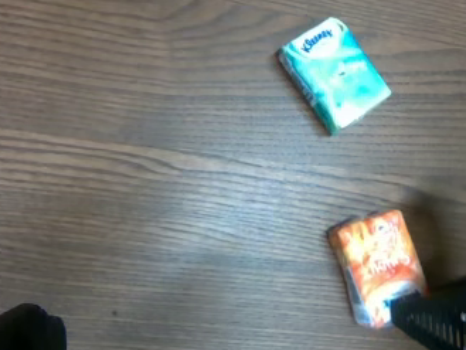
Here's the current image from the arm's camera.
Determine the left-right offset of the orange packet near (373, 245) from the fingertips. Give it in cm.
right 7.0 centimetres
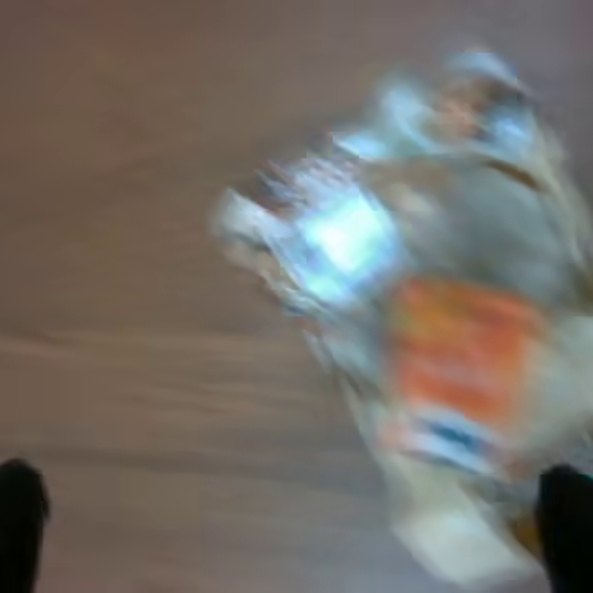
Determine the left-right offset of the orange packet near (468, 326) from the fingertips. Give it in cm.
right 6.2 centimetres
